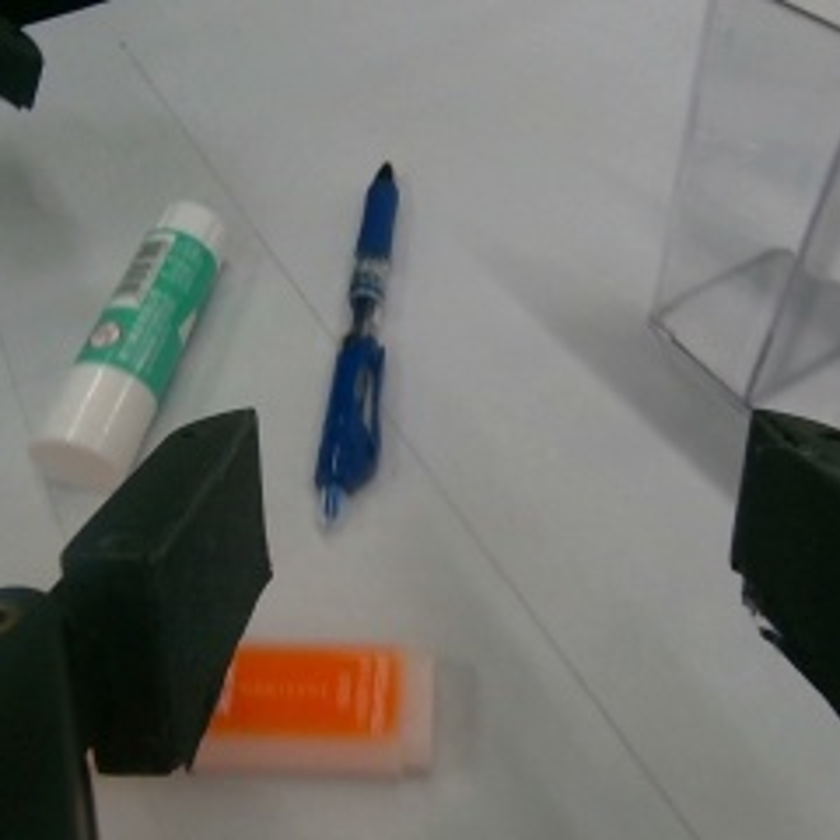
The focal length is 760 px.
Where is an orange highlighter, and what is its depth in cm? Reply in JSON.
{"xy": [323, 708], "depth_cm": 15.3}
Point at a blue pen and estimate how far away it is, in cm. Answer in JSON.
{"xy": [355, 432], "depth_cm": 20.4}
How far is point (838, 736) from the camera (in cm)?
15.7
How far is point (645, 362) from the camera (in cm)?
22.1
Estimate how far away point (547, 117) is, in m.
0.301
